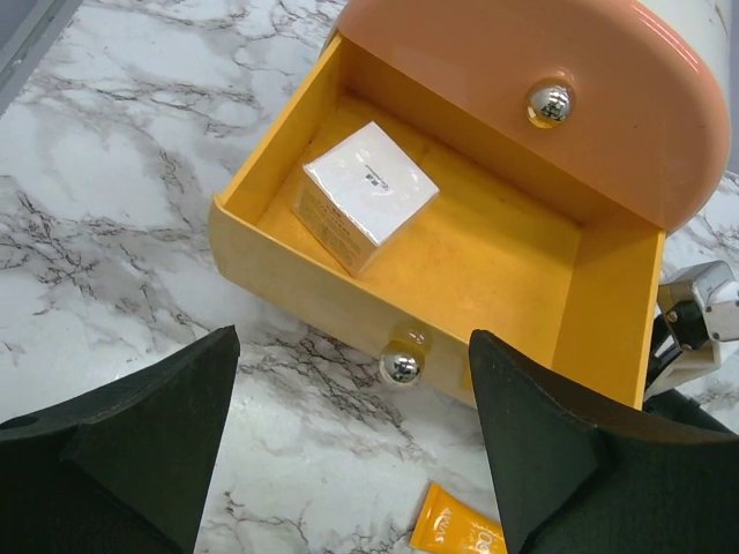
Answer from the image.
Query: What's the approach distance from the fingertips to the small white cube-shaped box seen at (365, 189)? Answer in mm.
Result: 110
Query: How far do I shift left or right to line up with the small white cube-shaped box? Answer in mm. Positive means left.
Result: -3
